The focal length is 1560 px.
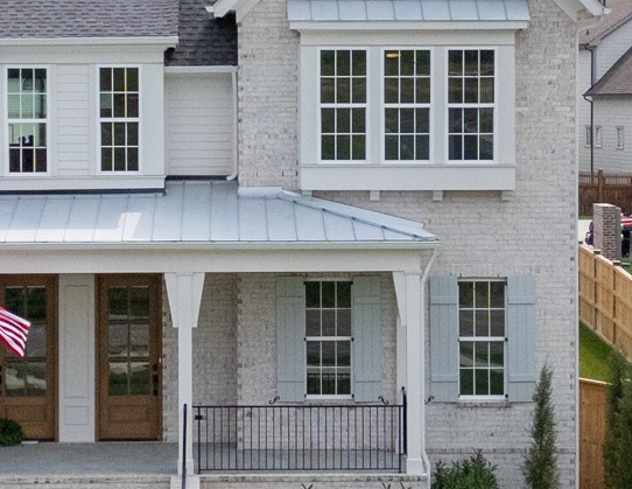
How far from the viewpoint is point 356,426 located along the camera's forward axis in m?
20.8

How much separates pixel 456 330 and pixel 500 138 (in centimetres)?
263

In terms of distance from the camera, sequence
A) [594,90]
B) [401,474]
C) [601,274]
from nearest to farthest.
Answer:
[401,474] < [601,274] < [594,90]

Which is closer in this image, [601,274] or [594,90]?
[601,274]

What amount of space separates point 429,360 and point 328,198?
8.34 feet

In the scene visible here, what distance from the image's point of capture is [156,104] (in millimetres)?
21116

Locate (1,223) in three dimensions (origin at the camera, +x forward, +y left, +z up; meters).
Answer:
(19.96, 4.04, 0.27)

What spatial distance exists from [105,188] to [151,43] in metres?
2.07

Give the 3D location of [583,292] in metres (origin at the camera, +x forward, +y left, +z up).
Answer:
(34.84, -5.94, -1.06)

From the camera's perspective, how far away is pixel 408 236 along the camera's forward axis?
769 inches

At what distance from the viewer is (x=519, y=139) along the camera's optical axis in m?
21.0

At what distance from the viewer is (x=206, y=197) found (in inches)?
825

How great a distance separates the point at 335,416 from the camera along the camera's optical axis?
20810 mm

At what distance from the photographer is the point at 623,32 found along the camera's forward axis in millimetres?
68387

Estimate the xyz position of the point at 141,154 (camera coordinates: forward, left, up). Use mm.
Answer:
(21134, 2370, 1221)

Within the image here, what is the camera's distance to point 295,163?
21.1 metres

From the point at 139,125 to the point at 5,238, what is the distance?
278 centimetres

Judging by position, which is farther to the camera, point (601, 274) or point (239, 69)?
point (601, 274)

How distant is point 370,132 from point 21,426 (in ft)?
20.4

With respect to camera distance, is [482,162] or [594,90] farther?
[594,90]

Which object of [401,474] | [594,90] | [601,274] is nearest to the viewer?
[401,474]

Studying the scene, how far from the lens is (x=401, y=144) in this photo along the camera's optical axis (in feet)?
68.6

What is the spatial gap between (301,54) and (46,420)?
6.11 meters
